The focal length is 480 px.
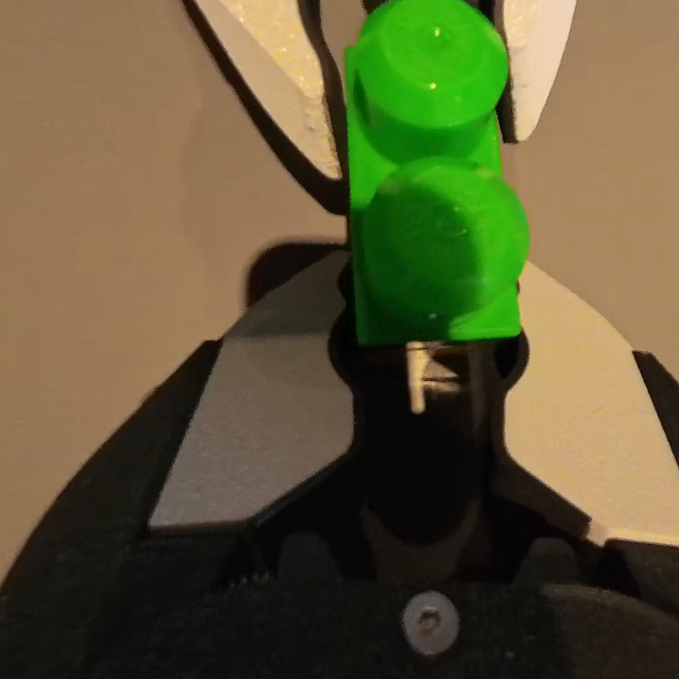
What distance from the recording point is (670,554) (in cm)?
5.7

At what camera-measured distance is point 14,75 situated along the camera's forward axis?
16.2 cm

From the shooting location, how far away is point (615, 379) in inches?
3.16

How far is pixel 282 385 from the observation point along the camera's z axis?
0.088 metres

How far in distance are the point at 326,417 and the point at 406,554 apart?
7.8 cm

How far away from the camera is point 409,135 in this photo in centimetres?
7.9

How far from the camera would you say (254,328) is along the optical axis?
0.102 metres

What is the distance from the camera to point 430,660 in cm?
5.0

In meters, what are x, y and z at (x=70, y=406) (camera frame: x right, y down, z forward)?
(-0.070, 0.017, 0.150)

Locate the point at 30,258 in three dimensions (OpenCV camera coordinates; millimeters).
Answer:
(-86, -25, 155)

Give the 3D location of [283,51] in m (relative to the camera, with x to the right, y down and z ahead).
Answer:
(-0.009, -0.054, 0.087)

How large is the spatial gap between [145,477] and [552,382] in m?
0.066

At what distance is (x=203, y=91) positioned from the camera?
0.517 ft

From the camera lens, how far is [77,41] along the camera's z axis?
16.2 cm
